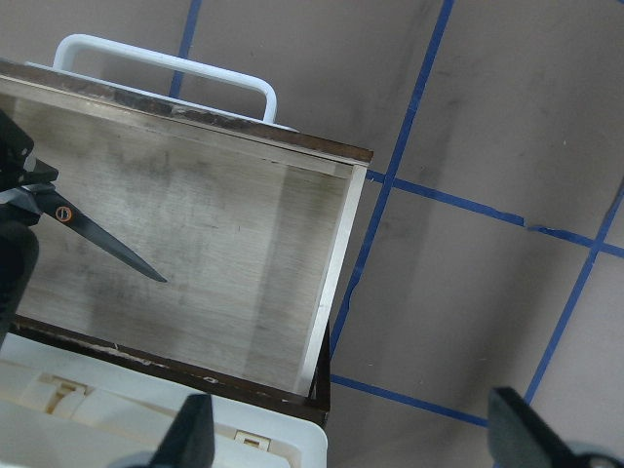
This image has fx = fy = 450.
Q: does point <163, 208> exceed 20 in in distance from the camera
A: No
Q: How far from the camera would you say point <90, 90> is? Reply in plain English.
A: About 12 in from the camera.
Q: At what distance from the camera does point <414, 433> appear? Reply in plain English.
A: I'd say 21 in.
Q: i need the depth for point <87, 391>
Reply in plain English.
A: About 11 in from the camera.
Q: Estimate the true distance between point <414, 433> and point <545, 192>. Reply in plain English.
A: Close to 12 in.
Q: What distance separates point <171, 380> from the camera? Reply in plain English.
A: It's 12 in away.
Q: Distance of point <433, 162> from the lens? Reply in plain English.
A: It's about 19 in away.
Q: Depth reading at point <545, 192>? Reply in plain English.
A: Approximately 19 in.
